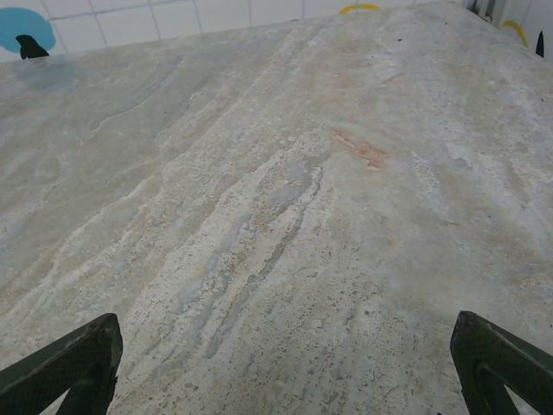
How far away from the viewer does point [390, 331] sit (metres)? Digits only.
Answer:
0.139
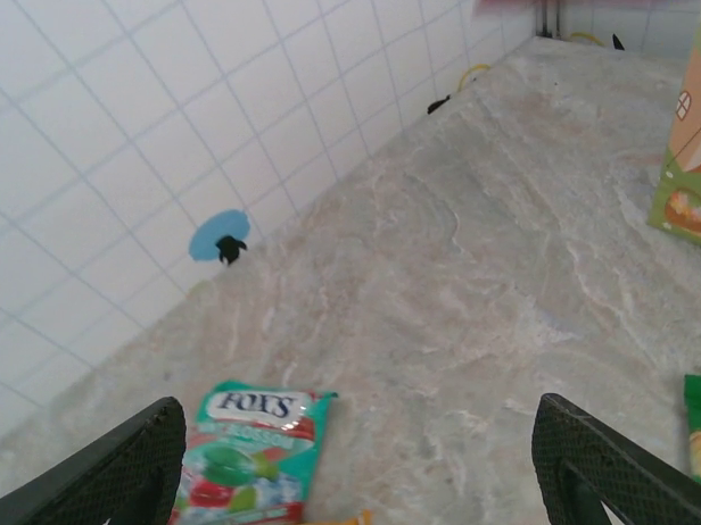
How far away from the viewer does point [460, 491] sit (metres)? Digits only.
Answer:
0.332
